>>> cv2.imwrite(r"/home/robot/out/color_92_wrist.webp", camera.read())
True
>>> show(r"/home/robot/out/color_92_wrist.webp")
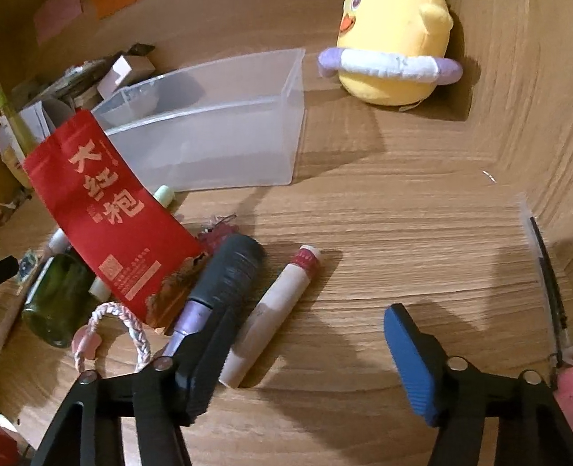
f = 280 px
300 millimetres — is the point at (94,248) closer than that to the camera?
yes
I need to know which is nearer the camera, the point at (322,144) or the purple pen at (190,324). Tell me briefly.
The closer one is the purple pen at (190,324).
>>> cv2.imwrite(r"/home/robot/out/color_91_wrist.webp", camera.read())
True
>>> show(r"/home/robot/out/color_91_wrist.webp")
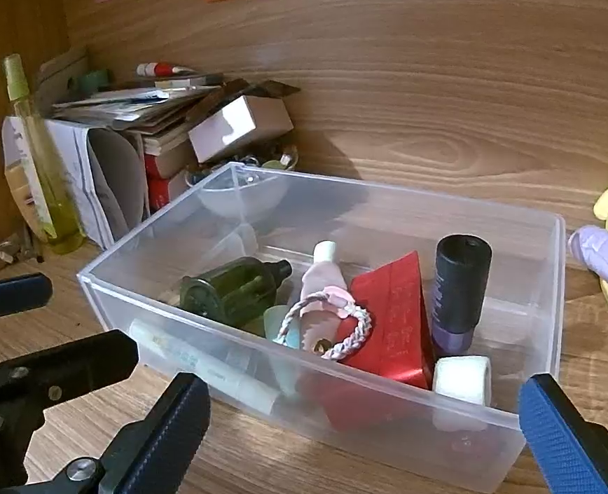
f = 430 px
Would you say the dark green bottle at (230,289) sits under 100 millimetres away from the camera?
no
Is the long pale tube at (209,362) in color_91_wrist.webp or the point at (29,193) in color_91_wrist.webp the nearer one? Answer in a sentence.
It looks like the long pale tube at (209,362) in color_91_wrist.webp is nearer.
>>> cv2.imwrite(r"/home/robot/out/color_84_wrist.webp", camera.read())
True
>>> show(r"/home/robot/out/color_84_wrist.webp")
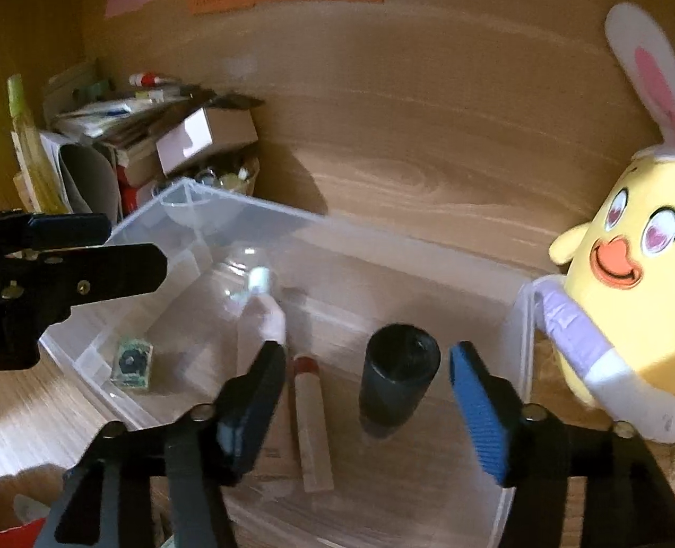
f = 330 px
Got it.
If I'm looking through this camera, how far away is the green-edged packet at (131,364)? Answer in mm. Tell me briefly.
About 181 millimetres.
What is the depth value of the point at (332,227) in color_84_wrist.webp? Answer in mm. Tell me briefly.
I'd estimate 194 millimetres.
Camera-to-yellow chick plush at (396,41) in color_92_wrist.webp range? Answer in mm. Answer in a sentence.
The yellow chick plush at (396,41) in color_92_wrist.webp sits about 194 millimetres away.
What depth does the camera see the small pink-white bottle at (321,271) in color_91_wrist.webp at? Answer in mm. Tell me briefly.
About 309 millimetres from the camera.
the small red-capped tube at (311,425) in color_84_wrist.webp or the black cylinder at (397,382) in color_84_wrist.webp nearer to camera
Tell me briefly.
The black cylinder is nearer the lens.
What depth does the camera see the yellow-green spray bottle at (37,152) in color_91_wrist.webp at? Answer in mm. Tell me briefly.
That's 371 millimetres.
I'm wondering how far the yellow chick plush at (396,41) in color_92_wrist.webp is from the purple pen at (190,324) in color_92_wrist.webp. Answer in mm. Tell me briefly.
Close to 271 millimetres.
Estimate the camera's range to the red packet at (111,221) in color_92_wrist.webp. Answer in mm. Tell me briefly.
The depth is 129 millimetres.
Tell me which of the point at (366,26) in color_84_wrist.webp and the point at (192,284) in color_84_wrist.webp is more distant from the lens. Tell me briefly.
The point at (192,284) in color_84_wrist.webp, I'd say.
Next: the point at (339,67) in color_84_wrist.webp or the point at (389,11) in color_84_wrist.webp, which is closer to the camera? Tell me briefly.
The point at (389,11) in color_84_wrist.webp is closest.
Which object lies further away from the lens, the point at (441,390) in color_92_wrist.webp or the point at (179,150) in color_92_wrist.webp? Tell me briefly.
That would be the point at (179,150) in color_92_wrist.webp.
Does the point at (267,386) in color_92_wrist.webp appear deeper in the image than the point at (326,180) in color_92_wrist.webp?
no
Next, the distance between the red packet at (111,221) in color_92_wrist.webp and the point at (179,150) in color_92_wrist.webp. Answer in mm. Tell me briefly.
Close to 83 millimetres.
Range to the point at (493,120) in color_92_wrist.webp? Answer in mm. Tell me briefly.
It's 192 millimetres away.
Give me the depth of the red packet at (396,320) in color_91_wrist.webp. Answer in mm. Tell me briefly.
Around 233 millimetres.
